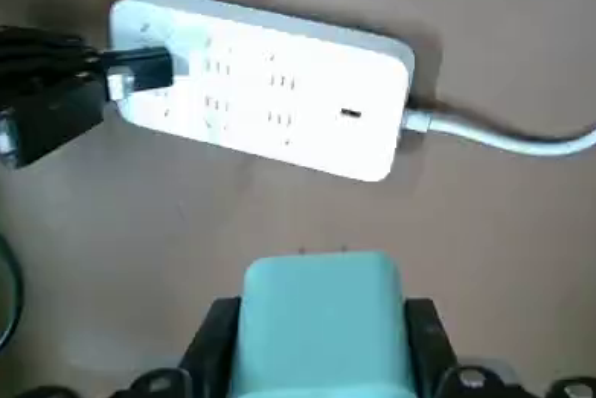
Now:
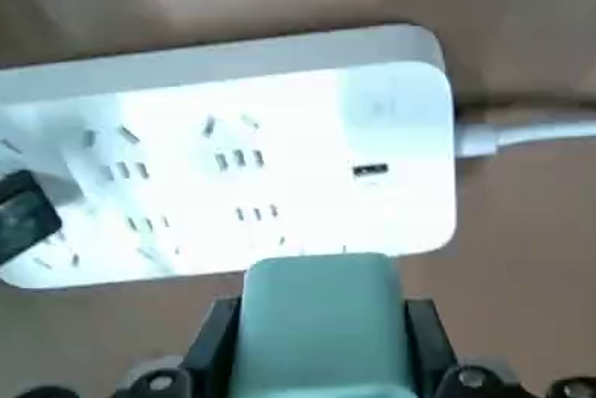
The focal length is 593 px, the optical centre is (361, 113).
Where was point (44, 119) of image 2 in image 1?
[187, 24]
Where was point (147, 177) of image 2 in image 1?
[227, 75]
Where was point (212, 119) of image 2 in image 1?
[275, 54]
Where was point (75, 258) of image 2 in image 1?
[167, 111]
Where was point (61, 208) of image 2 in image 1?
[176, 76]
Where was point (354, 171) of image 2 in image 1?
[341, 111]
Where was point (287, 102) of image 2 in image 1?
[318, 57]
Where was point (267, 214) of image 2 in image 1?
[285, 121]
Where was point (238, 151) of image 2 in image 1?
[282, 77]
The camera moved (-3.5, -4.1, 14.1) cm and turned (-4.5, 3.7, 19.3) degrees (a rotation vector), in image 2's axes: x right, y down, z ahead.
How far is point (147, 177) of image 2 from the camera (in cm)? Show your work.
Same point in image 1: (227, 75)
Lens distortion: small
Without the rotation = (227, 75) rotated by (4.5, -3.7, -19.3) degrees = (173, 82)
Parallax in y = 82 − 177 = -95 px
Pixels from centre = 82 − 113 = -31 px
Depth = (focal length × move down − pixels from centre × move ahead) / parallax = (593 × (-4.1) − (-31) × 14.1) / (-95) = (-2431.3 − (-437.1)) / (-95) = -1994.2 / (-95) = 21.0 cm
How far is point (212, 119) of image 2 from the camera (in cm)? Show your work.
Same point in image 1: (275, 54)
Lens distortion: small
Without the rotation = (275, 54) rotated by (4.5, -3.7, -19.3) degrees = (212, 45)
Parallax in y = 45 − 119 = -74 px
Pixels from centre = 45 − 113 = -68 px
Depth = (focal length × move down − pixels from centre × move ahead) / parallax = (593 × (-4.1) − (-68) × 14.1) / (-74) = (-2431.3 − (-958.8)) / (-74) = -1472.5 / (-74) = 19.9 cm
